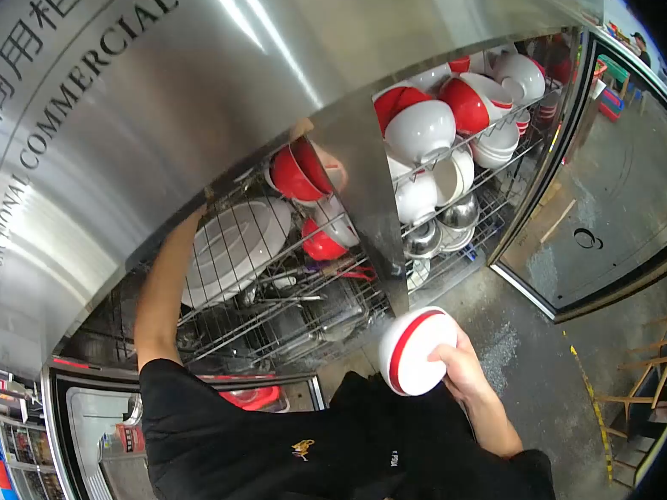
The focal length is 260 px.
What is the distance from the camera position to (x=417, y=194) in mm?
467

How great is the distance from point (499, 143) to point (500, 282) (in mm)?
1109

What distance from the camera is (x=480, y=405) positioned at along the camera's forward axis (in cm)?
28.7

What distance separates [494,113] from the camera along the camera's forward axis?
1.076ft

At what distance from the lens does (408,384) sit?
31.5 cm

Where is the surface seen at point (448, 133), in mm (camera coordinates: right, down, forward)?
(176, -174, 339)

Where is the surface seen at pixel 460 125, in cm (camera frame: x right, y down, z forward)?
(23.2, -22.1, 39.2)

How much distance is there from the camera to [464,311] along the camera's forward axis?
1.364m

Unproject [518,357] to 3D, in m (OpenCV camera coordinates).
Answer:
(1.083, 0.606, 1.130)

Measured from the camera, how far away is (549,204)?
4.370 feet

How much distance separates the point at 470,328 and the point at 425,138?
133.3 centimetres

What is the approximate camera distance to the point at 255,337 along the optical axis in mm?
997

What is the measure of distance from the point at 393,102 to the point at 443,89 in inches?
4.44

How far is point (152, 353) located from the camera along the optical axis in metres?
0.269

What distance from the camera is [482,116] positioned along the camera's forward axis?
0.358 m
